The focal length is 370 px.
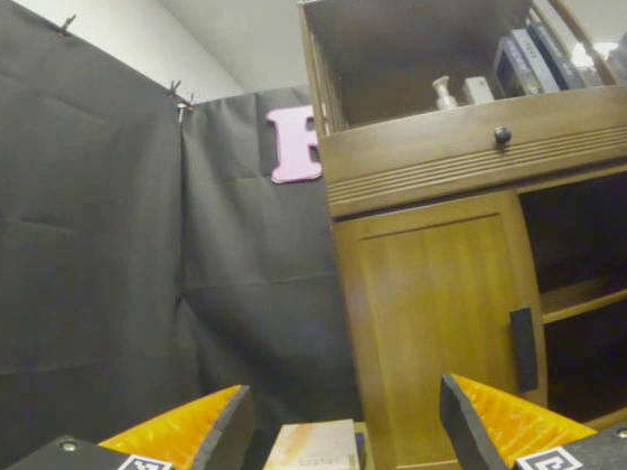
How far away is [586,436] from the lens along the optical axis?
2.48 inches

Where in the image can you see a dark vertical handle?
(523,347)

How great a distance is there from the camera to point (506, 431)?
3.19 inches

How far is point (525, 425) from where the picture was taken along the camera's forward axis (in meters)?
0.080

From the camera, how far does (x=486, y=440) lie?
0.257 feet

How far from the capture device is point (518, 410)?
3.55 inches

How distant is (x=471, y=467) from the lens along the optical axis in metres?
0.077

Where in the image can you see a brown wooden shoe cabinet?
(476,171)

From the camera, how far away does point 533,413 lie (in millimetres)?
85

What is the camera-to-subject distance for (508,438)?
77 millimetres

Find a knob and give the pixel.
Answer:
[502,135]
